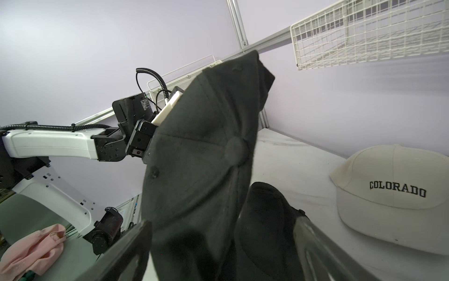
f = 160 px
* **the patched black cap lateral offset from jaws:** Left: 18 millimetres
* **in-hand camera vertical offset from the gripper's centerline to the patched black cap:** Up: 24 millimetres
